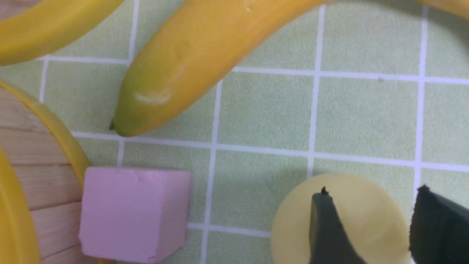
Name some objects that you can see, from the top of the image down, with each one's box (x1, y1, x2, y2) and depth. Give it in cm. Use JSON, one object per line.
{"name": "yellow round object", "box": [0, 0, 123, 66], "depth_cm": 15.5}
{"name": "yellow banana", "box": [110, 0, 469, 137], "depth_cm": 13.4}
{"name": "yellow round object", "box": [0, 80, 116, 264], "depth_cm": 10.8}
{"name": "yellow round object", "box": [271, 173, 411, 264], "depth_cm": 11.5}

